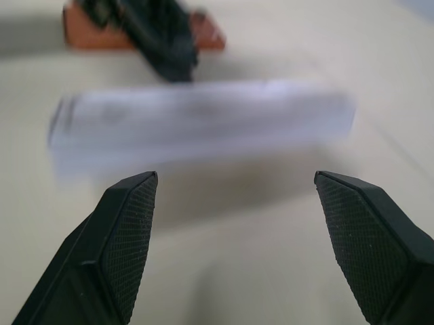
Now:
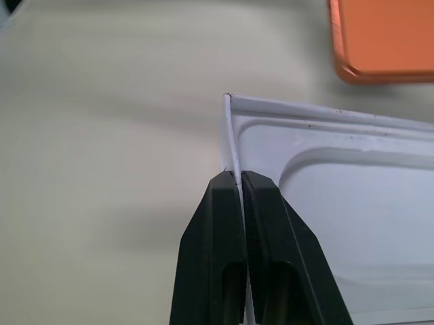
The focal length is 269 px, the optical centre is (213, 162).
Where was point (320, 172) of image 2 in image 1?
[135, 115]
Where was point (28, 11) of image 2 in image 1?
out of view
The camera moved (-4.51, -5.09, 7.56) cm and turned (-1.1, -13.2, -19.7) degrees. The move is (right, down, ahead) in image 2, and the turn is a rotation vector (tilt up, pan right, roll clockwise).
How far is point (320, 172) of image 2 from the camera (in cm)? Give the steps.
In image 1: (135, 115)
Lens distortion: small
Corrected for the turn = (135, 115) rotated by (1.1, 13.2, 19.7) degrees = (218, 99)
Parallax in x = 218 - 320 = -102 px
Pixels from centre = 218 - 213 = 5 px
Depth = (focal length × move right - pixels from centre × move ahead) / parallax = (269 × (-4.51) - 5 × 7.56) / (-102) = (-1213.19 - 37.8) / (-102) = -1250.99 / (-102) = 12.3 cm
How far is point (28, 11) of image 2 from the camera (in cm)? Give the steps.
In image 1: out of view, so can't triangulate
Estimated depth ≈ 17.3 cm
